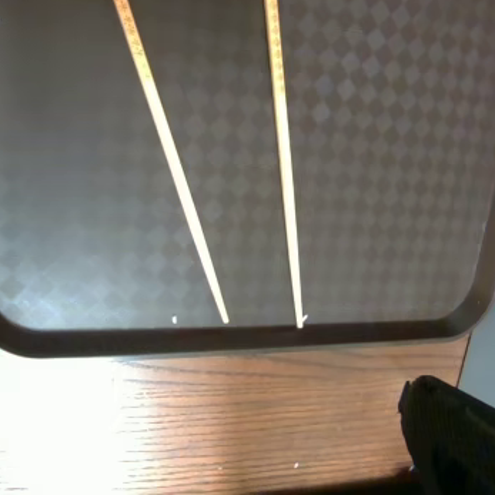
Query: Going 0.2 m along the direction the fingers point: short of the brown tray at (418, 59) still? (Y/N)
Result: Y
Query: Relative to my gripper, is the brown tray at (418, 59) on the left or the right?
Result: right
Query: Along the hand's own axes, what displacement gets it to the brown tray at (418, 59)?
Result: right 0.166 m, up 0.043 m, forward 0.278 m
